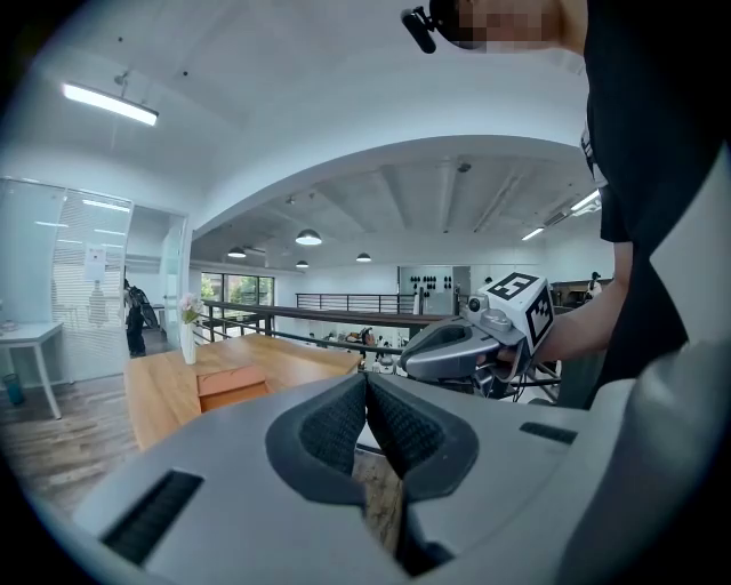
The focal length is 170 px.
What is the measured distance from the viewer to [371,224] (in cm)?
550.2

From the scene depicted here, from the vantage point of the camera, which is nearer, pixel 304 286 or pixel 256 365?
pixel 256 365

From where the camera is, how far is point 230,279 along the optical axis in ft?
17.388

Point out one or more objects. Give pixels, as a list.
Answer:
- ceiling strip (111, 103)

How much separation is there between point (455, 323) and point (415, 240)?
631.0 centimetres

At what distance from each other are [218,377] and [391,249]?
6.272 metres

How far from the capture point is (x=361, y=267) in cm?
680.2

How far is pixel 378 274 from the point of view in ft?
21.776

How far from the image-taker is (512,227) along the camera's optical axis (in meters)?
4.645

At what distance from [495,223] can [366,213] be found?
4.211 metres

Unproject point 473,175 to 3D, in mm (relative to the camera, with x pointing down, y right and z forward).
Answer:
(-2373, 2207, 2784)

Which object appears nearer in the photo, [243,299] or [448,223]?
[448,223]

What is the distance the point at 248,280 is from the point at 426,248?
6.933 metres

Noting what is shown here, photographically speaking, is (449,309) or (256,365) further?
(449,309)

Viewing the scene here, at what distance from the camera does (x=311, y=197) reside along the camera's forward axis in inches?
144.59

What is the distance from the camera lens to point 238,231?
489.6cm

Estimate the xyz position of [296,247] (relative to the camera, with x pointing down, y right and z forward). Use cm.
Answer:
(-176.9, -274.0, 650.9)

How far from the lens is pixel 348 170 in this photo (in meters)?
1.335
